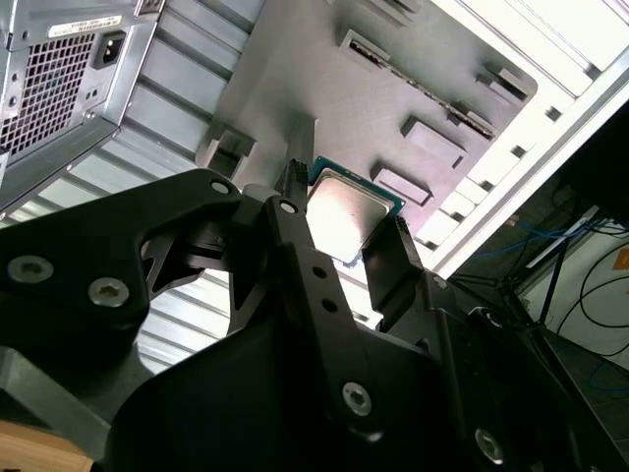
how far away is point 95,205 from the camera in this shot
3.2 inches
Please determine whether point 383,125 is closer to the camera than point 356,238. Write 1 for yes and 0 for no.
0
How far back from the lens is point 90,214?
3.1 inches
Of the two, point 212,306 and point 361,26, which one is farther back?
point 212,306
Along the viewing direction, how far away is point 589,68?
12.1 inches
